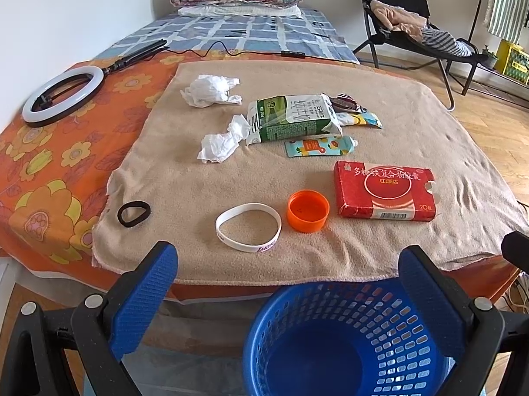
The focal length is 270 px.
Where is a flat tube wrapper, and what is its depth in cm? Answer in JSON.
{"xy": [319, 146], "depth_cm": 39.0}
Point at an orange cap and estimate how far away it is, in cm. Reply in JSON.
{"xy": [307, 209], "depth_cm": 31.1}
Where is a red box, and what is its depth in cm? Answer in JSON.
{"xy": [384, 190], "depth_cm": 32.1}
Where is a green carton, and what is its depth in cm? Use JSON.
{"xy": [295, 118], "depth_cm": 39.5}
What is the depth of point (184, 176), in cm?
32.9
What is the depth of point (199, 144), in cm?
38.0
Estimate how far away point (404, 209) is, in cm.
30.6
